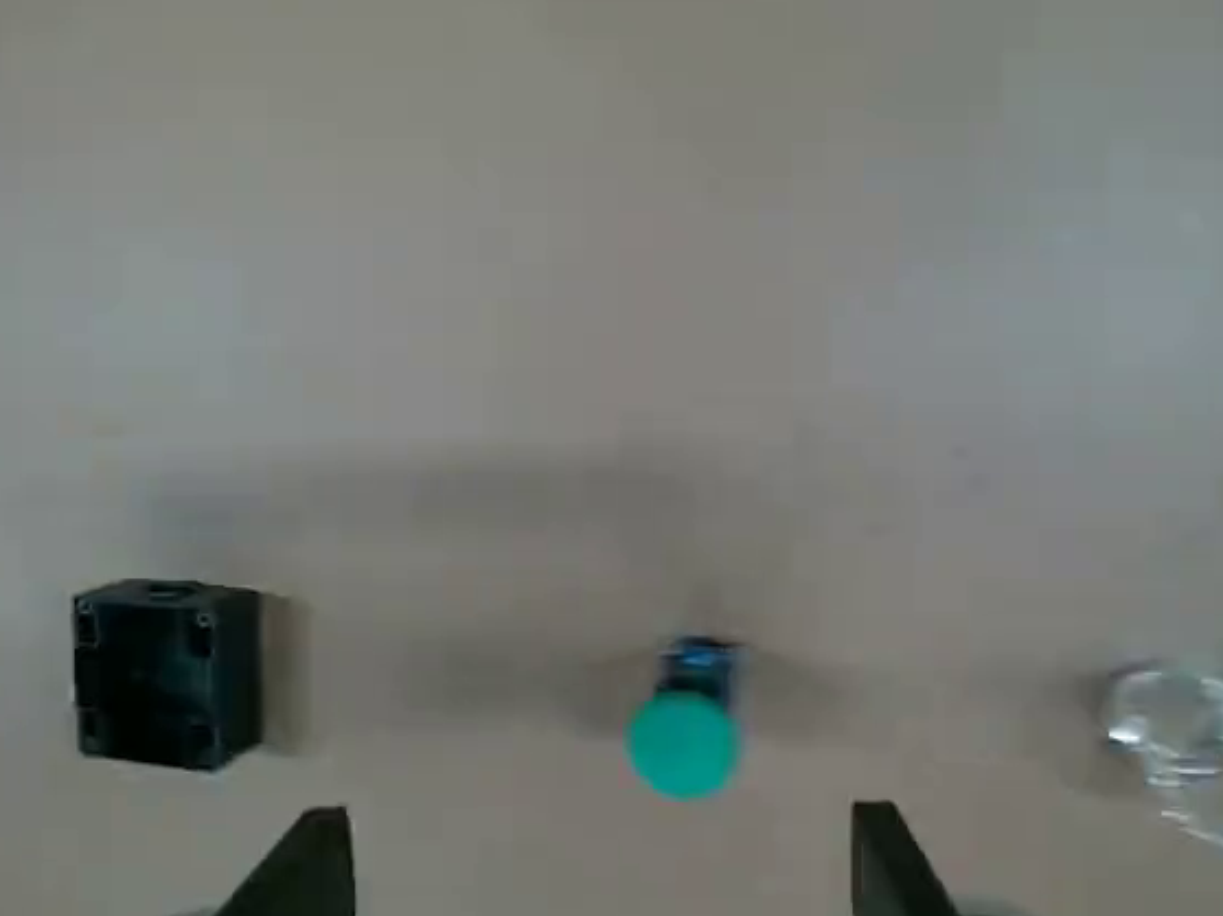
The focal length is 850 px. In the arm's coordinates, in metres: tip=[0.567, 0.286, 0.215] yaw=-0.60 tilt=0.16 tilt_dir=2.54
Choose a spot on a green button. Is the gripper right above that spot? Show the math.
Green button: pixel (684, 739)
Where the gripper would land: (715, 585)
Gap right in the image ≈ -0.004 m
Gap up in the image ≈ -0.040 m
Image right, in the arm's axes = (cos(yaw), sin(yaw)) = (cos(-0.60), sin(-0.60)) = (0.825, -0.565)
Image up, in the arm's axes = (-sin(yaw), cos(yaw)) = (0.565, 0.825)
Move = gap right × image right + gap up × image up = -0.004 × (0.825, -0.565) + (-0.040) × (0.565, 0.825) = (-0.026, -0.031) m
New position = tip + move = (0.567, 0.286) + (-0.026, -0.031) = (0.541, 0.255) m
Length of the move = √((-0.026)² + (-0.031)²) = 0.040 m
Lined up (within 0.02 m)? 0.040 ≥ 0.02, so no
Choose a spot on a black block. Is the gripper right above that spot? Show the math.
Black block: pixel (167, 667)
Where the gripper would land: (715, 585)
Gap right in the image ≈ -0.238 m
Gap up in the image ≈ -0.037 m
Image right, in the arm's axes = (cos(yaw), sin(yaw)) = (cos(-0.60), sin(-0.60)) = (0.825, -0.565)
Image up, in the arm's axes = (-sin(yaw), cos(yaw)) = (0.565, 0.825)
Move = gap right × image right + gap up × image up = -0.238 × (0.825, -0.565) + (-0.037) × (0.565, 0.825) = (-0.217, 0.104) m
New position = tip + move = (0.567, 0.286) + (-0.217, 0.104) = (0.350, 0.390) m
Length of the move = √((-0.217)² + 0.104²) = 0.241 m
Lined up (within 0.02 m)? 0.241 ≥ 0.02, so no
